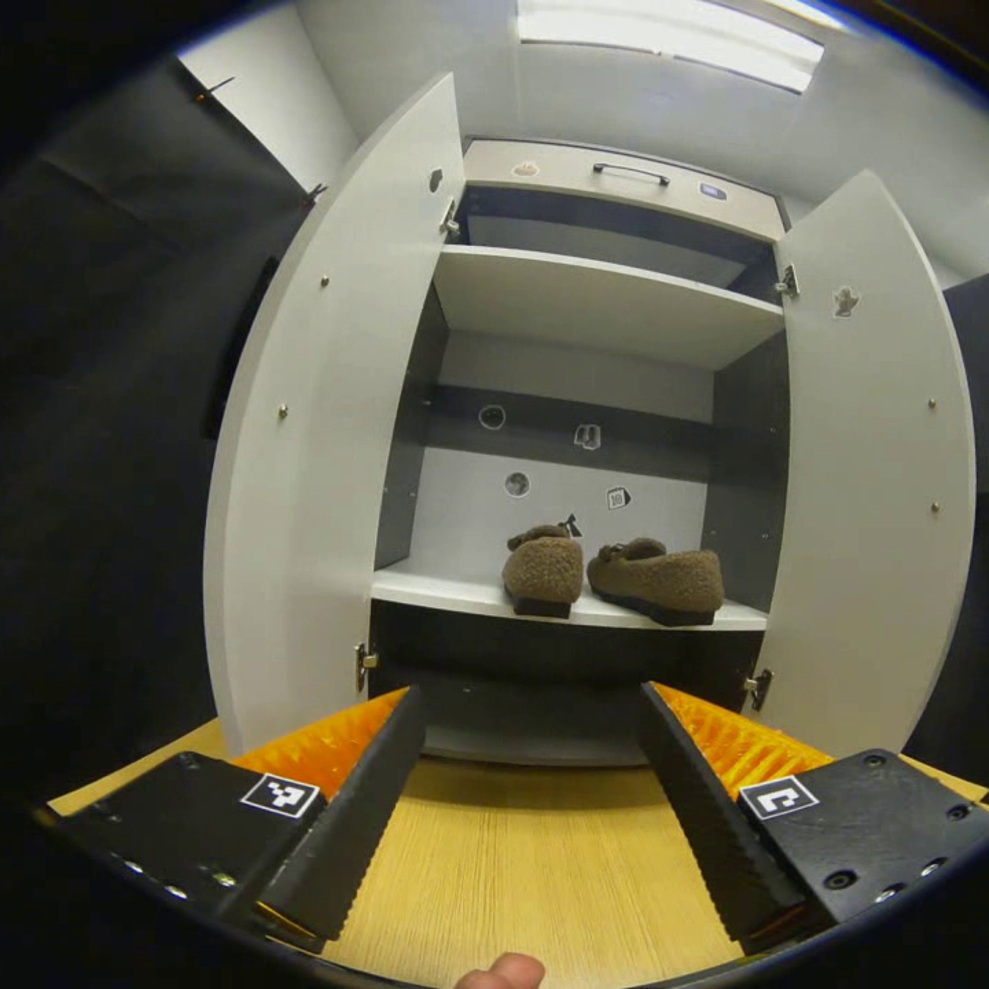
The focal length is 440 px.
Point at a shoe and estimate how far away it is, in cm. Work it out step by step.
Position in the image: (541, 572)
Edges: (503, 571), (581, 571)
Apparent size = 581 - 503 = 78 px
Actual size ~ 7.6 cm
Distance from the camera = focal length * actual size / apparent size = 440 * 7.6 / 78 = 42.9 cm
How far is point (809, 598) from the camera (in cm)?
41.7
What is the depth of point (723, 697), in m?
0.552
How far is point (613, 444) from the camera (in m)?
0.760
